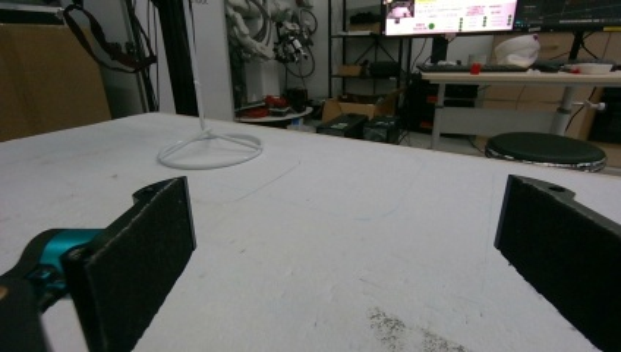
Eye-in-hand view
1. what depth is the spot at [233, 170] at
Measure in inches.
14
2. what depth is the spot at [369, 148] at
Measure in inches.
17
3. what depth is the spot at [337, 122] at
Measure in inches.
70
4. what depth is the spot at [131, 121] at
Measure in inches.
25
